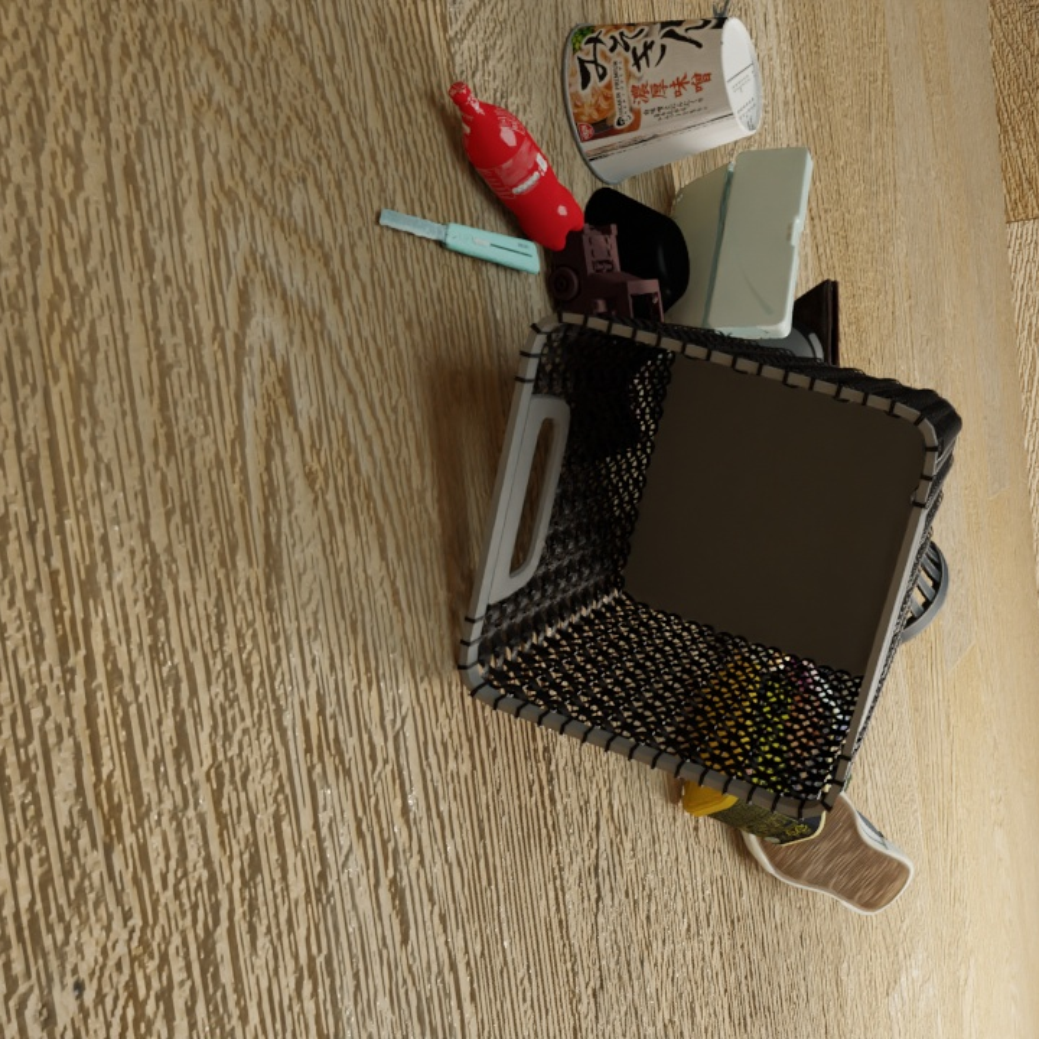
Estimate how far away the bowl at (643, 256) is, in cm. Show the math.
Edge pixels: (592, 193), (688, 285)
Actual size across the view ≈ 10.5 cm
Size in pixels = √((688 − 592)² + (285 − 193)²) = 133 px
Focal length ≈ 1320 px
Distance from the camera = focal length × actual size ÷ size in pixels = 1320 × 10.5 ÷ 133 = 104.2 cm
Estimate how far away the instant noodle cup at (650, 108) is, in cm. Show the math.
Edge pixels: (563, 94), (762, 94)
Actual size across the view ≈ 15.4 cm
Size in pixels = 762 − 563 = 199 px
Distance from the camera = focal length × actual size ÷ size in pixels = 1320 × 15.4 ÷ 199 = 102.2 cm
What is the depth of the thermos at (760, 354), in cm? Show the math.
Edge pixels: (672, 372), (843, 371)
Actual size across the view ≈ 15.5 cm
Size in pixels = √((843 − 672)² + (372 − 371)²) = 171 px
Distance from the camera = focal length × actual size ÷ size in pixels = 1320 × 15.5 ÷ 171 = 119.6 cm
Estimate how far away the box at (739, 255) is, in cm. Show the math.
Edge pixels: (742, 152), (741, 339)
Actual size across the view ≈ 15.5 cm
Size in pixels = √((742 − 741)² + (339 − 152)²) = 187 px
Distance from the camera = focal length × actual size ÷ size in pixels = 1320 × 15.5 ÷ 187 = 109.4 cm
